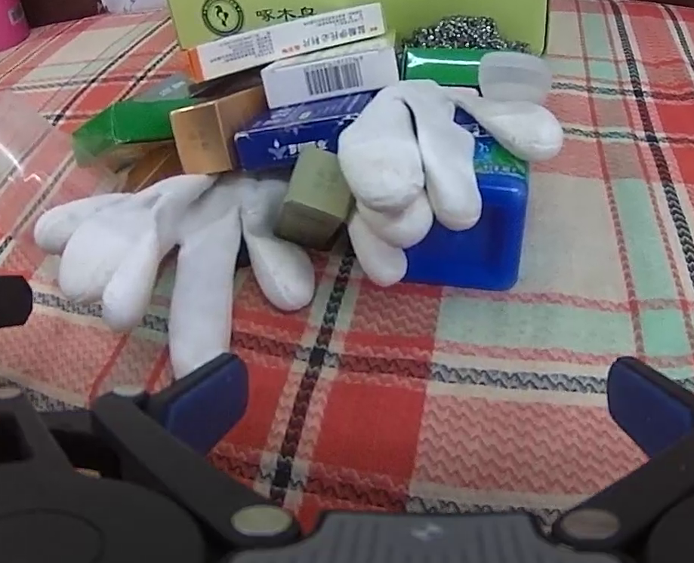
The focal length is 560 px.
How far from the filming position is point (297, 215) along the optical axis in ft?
0.679

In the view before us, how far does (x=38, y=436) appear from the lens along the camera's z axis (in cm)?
7.2

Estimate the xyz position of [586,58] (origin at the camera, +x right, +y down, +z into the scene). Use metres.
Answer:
(0.165, -0.155, 0.345)

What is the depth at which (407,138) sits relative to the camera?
16.9cm

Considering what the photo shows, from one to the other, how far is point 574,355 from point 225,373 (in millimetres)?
137

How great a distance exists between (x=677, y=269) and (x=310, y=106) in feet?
0.611

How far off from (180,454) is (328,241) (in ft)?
0.555

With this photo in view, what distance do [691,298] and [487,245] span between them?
95 mm

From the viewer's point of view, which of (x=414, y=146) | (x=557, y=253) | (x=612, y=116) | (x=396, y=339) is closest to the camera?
(x=414, y=146)

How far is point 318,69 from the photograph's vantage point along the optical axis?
259mm

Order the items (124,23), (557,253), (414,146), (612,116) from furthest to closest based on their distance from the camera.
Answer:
(124,23), (612,116), (557,253), (414,146)

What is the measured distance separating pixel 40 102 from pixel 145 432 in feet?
1.421

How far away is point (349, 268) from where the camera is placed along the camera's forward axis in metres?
0.242

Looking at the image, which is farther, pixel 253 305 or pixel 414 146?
pixel 253 305

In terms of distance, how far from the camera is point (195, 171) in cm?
23.9

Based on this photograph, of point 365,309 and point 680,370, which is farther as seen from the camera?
point 365,309

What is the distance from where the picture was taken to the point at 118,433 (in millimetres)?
78

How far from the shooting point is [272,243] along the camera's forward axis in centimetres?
23.0

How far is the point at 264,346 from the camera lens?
217mm

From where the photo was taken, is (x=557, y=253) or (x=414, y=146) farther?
(x=557, y=253)

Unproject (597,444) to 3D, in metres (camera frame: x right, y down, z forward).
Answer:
(0.082, 0.057, 0.171)

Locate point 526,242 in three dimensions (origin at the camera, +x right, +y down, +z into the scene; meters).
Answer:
(0.079, -0.017, 0.239)

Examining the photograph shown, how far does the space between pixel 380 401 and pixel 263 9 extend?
29.8 cm
